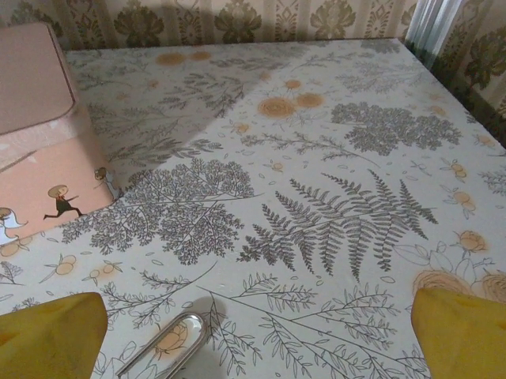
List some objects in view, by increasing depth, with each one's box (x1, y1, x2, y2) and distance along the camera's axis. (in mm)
- silver metal tongs: [116, 312, 208, 379], 185 mm
- pink box: [0, 23, 121, 246], 203 mm

